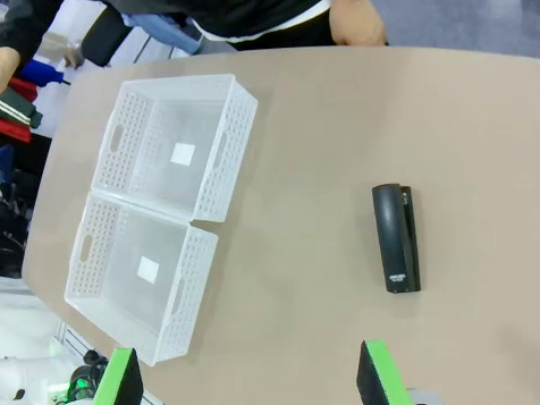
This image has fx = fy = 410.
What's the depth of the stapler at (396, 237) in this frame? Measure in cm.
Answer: Somewhere near 41.2 cm.
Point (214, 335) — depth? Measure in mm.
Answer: Around 573 mm.
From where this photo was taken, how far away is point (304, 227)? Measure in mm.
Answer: It's 530 mm away.
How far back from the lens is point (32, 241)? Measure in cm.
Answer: 97.9 cm from the camera.
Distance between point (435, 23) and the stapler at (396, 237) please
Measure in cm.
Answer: It's about 137.2 cm.
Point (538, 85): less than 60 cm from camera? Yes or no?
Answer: Yes.
